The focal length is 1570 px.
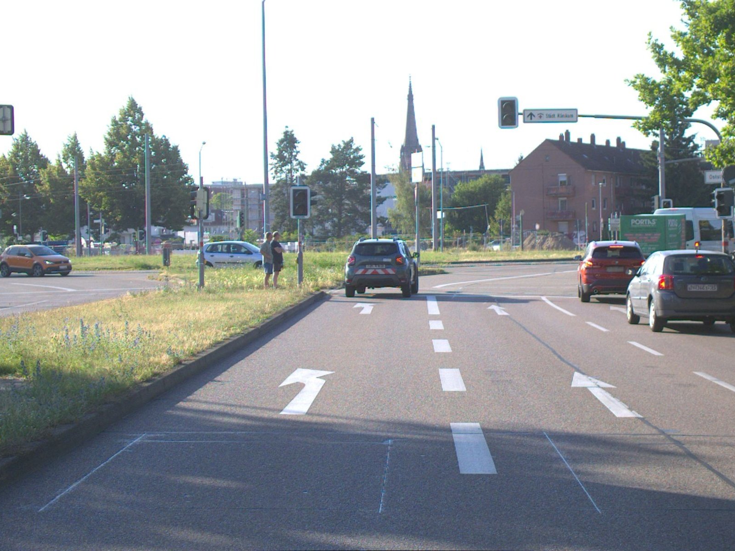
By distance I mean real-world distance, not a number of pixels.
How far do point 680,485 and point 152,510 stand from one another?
11.3ft

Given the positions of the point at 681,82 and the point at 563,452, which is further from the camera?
the point at 681,82

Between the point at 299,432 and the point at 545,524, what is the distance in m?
4.50

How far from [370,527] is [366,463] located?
99.1 inches

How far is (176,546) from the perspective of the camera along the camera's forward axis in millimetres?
8229

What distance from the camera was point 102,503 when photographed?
9550 mm

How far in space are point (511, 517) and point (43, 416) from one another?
14.0 ft

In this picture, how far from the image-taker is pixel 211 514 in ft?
29.9

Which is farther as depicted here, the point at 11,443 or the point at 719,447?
the point at 719,447

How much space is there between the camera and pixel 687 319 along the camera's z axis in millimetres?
27762

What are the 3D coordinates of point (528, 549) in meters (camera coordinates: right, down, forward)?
(0.83, 1.41, 8.13)

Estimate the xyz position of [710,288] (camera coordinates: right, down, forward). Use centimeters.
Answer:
(586, 22, 2687)

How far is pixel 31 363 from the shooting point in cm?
1673

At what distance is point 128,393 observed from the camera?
1422 centimetres

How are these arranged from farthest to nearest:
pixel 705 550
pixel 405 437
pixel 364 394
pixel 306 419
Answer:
pixel 364 394 → pixel 306 419 → pixel 405 437 → pixel 705 550

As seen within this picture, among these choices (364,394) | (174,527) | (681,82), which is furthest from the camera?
(681,82)

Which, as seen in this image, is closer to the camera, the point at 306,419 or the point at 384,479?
the point at 384,479

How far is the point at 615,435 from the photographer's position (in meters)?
12.9

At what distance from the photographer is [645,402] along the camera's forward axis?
15.7 meters

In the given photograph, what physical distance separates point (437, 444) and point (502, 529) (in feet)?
12.0

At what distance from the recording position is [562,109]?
50092 millimetres

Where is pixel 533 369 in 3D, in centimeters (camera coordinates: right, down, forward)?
(204, 115, 1931)

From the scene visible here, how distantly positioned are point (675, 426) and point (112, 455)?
199 inches
